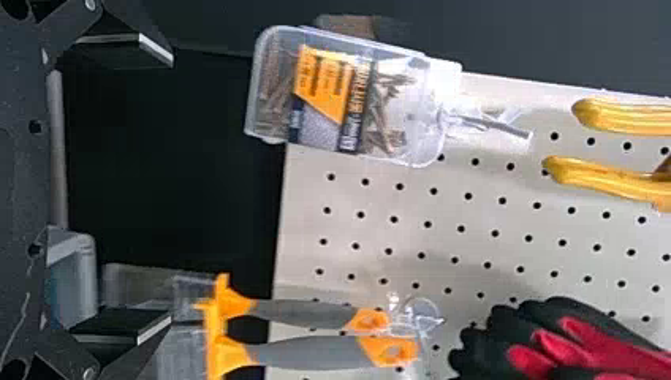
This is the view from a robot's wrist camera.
the paintbrush at (304, 352) depth: 232 millimetres.
depth reading for point (192, 117): 321 millimetres.
point (428, 29) depth (from camera): 286 millimetres.
real distance point (428, 29) to the paintbrush at (304, 352): 270 millimetres.
estimated 3D distance, point (233, 56) to point (328, 287): 222 millimetres.
camera-to-point (233, 56) distance: 299 millimetres.
point (113, 178) to point (192, 117) dist: 106 millimetres.
distance camera to point (328, 287): 311 millimetres.
